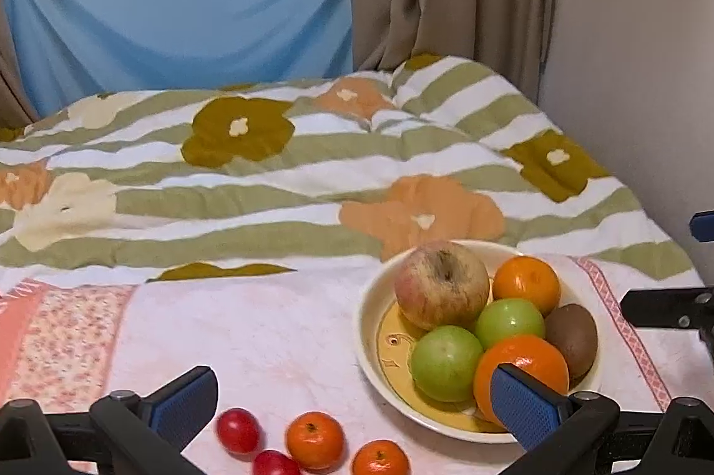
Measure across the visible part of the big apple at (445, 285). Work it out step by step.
Physical size ≈ 7.4 cm
Edges: (394, 291), (490, 280)
Apparent size = √((490 − 394)² + (291 − 280)²) = 97 px
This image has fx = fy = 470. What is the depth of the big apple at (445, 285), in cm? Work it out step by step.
Depth = focal length × physical size ÷ apparent size = 470 × 7.4 ÷ 97 = 35.9 cm
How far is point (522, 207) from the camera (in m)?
0.798
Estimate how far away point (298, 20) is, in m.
1.352
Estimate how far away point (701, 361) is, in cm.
30.9
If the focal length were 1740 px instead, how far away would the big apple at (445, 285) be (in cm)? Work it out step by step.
Depth = focal length × physical size ÷ apparent size = 1740 × 7.4 ÷ 97 = 132.7 cm
